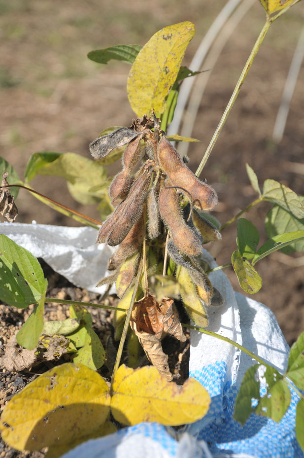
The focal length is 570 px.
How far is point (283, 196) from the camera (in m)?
0.45
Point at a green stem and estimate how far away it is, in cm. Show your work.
Position in the image: (233, 96)
Edges: (196, 176), (269, 20)
Size in the image = √((269 - 196)² + (176 - 20)²) = 172 px
Physical size ≈ 11.6 cm
Distance from the camera = focal length × physical size / size in the image = 570 × 11.6 / 172 = 38.4 cm
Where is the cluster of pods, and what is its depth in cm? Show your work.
Position in the image: (158, 215)
Edges: (133, 122), (196, 323)
Size in the image = √((196 - 133)² + (323 - 122)²) = 211 px
Physical size ≈ 14.1 cm
Distance from the camera = focal length × physical size / size in the image = 570 × 14.1 / 211 = 38.1 cm
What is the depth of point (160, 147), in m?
0.37
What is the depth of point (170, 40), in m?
0.41
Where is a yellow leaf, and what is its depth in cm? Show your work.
Position in the image: (156, 398)
Edges: (113, 391), (208, 405)
Size in the image = √((208 - 113)² + (405 - 391)²) = 96 px
Physical size ≈ 5.7 cm
Distance from the camera = focal length × physical size / size in the image = 570 × 5.7 / 96 = 33.8 cm
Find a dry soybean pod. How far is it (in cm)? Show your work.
Position in the image: (185, 176)
Edges: (158, 144), (212, 208)
Size in the image = √((212 - 158)² + (208 - 144)²) = 84 px
Physical size ≈ 5.4 cm
Distance from the camera = focal length × physical size / size in the image = 570 × 5.4 / 84 = 36.6 cm
